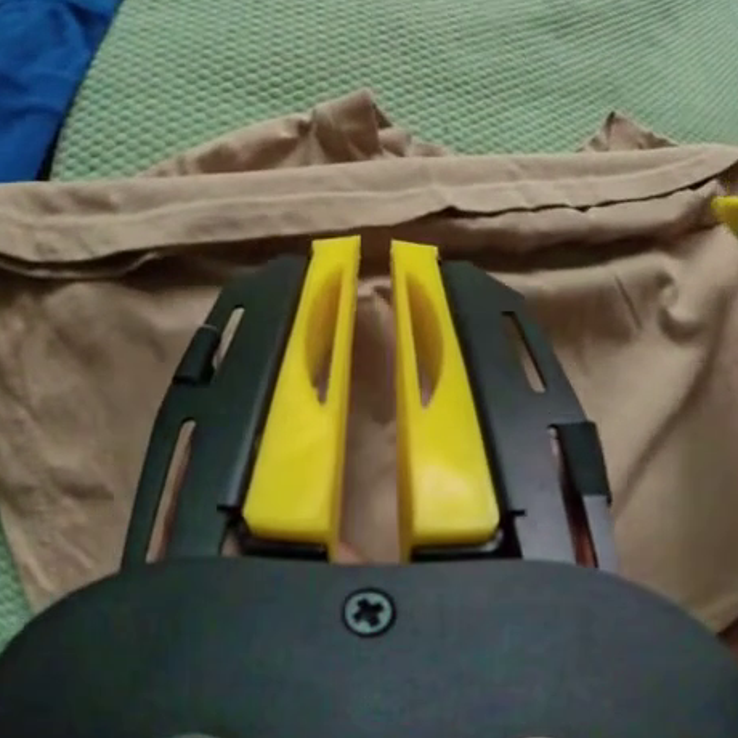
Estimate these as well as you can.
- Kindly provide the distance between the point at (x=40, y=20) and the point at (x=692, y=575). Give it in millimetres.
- They're about 502 mm apart.
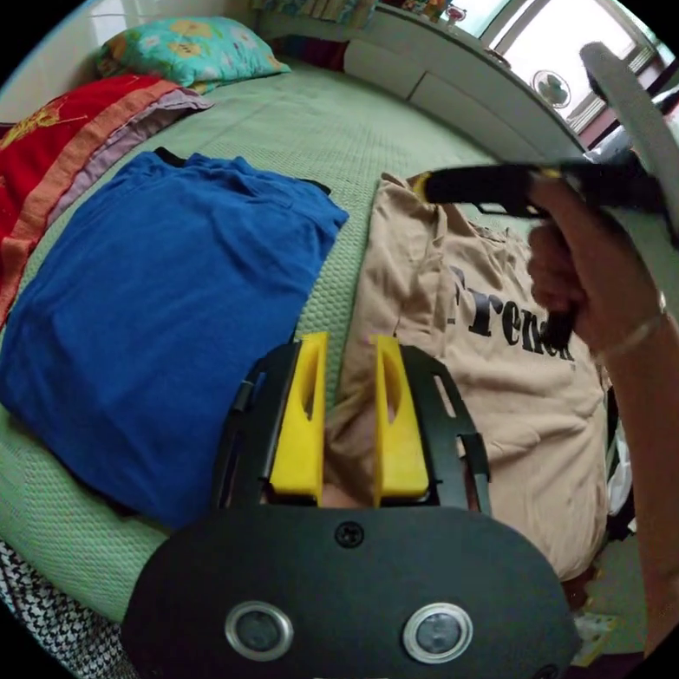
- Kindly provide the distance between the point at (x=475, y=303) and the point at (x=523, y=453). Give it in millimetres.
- They're about 191 mm apart.
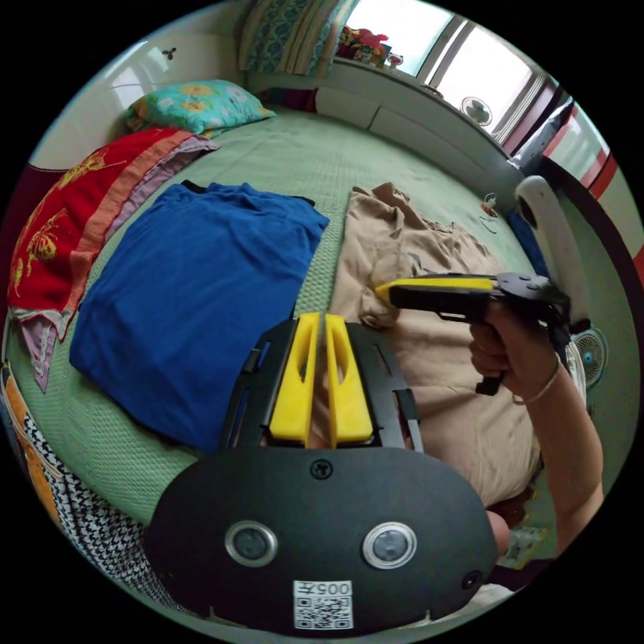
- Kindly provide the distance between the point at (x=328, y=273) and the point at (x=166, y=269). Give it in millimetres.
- They're about 182 mm apart.
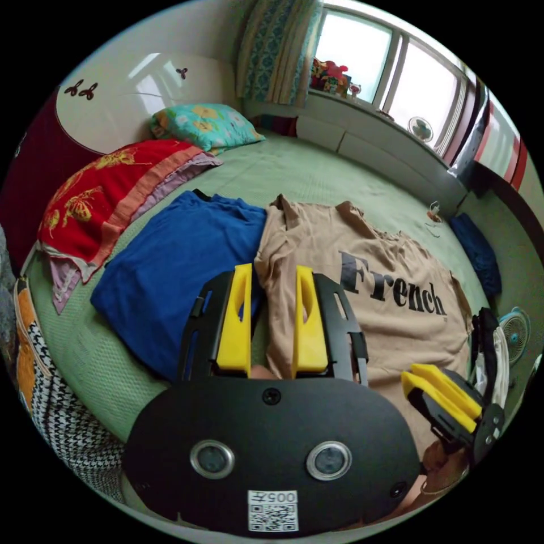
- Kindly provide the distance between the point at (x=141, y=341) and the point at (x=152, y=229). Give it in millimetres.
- They're about 180 mm apart.
